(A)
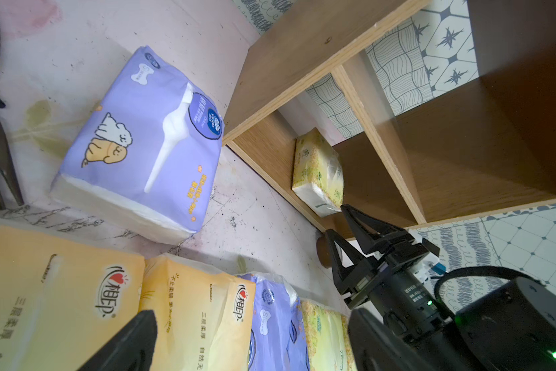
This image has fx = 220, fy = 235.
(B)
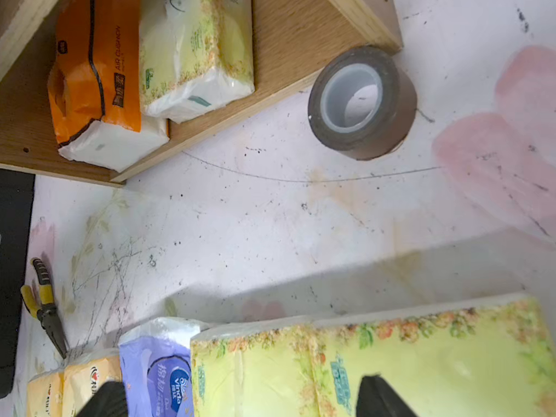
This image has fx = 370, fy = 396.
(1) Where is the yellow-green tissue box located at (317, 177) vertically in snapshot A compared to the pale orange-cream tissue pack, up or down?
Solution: up
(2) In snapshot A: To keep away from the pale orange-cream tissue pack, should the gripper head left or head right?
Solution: right
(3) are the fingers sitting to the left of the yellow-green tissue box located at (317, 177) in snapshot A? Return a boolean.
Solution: True
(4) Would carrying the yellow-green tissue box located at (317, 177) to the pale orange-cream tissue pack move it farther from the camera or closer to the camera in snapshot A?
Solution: closer
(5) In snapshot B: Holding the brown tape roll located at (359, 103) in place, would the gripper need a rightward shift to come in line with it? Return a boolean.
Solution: True
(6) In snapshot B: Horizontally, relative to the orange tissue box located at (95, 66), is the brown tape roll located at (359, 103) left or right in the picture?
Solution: right
